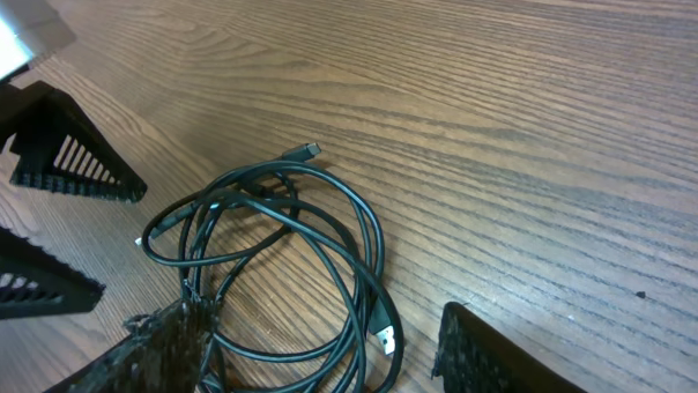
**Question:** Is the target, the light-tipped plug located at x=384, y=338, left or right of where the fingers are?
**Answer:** right

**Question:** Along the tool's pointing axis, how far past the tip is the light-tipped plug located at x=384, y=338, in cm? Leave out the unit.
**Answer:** 8.3

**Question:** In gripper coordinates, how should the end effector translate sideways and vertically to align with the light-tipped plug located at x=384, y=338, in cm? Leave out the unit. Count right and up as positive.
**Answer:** (3.2, -9.4)

